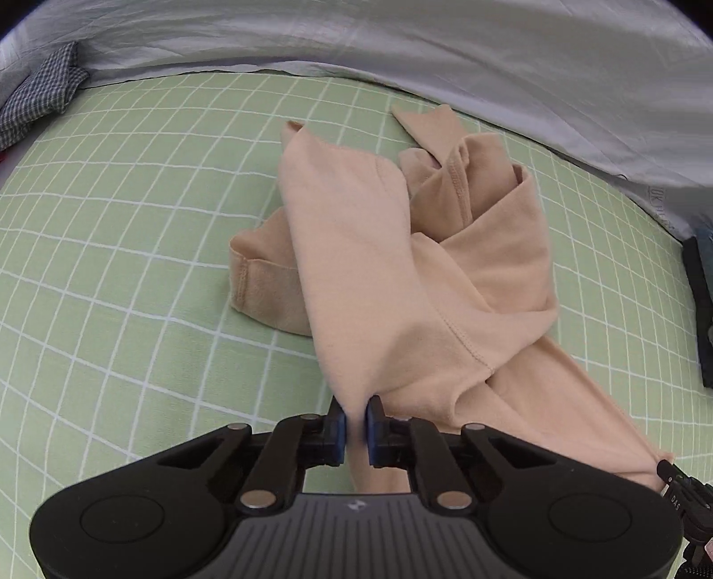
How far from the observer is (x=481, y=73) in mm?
303

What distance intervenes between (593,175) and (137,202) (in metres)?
0.57

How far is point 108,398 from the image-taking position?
17.4cm

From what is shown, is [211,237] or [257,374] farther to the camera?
[211,237]

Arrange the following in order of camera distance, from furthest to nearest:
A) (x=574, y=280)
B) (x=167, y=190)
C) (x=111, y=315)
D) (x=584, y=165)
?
1. (x=584, y=165)
2. (x=574, y=280)
3. (x=167, y=190)
4. (x=111, y=315)

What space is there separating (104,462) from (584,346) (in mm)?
393

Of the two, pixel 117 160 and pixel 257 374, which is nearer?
pixel 257 374

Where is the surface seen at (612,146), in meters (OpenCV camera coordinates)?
(0.370, -0.256, 0.321)

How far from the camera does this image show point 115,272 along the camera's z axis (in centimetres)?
20.5

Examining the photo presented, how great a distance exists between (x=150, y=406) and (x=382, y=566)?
0.19 m

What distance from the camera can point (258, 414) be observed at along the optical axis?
19.1 centimetres

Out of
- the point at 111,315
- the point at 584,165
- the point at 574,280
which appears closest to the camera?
the point at 111,315

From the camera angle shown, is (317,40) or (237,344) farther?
(317,40)

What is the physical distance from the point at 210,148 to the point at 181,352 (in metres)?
0.19

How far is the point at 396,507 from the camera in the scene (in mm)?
58

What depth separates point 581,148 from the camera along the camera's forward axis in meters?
0.34

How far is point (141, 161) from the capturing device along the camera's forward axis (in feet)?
0.80

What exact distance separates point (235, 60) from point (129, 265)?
30.9cm

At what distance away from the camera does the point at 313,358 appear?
210mm

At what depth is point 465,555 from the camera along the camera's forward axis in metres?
0.04

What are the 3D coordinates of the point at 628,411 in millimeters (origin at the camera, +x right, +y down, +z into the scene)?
(273, 88, 241)

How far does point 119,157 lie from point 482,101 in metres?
0.43

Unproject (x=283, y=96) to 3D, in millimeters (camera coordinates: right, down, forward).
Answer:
(-79, -251, 300)
